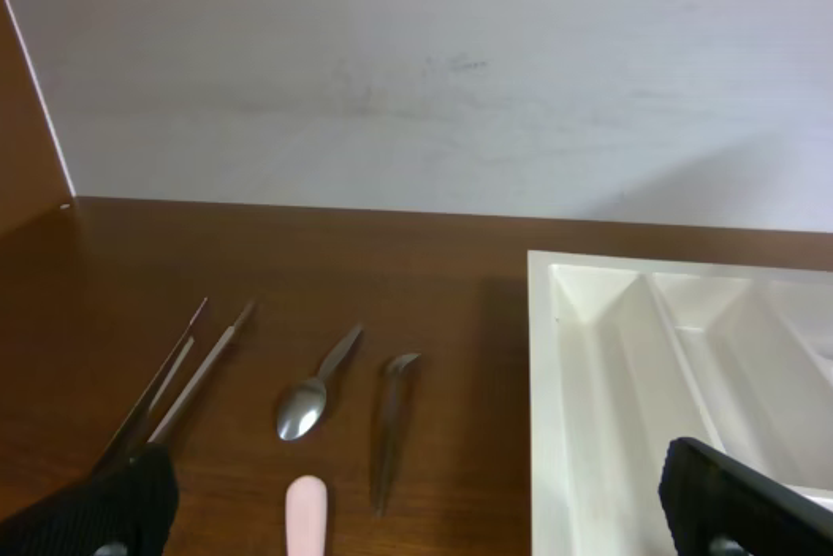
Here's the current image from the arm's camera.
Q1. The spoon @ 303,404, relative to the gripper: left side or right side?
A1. left

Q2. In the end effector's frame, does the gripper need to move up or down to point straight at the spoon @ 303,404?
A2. down

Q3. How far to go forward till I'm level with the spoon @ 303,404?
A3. 7.8 inches

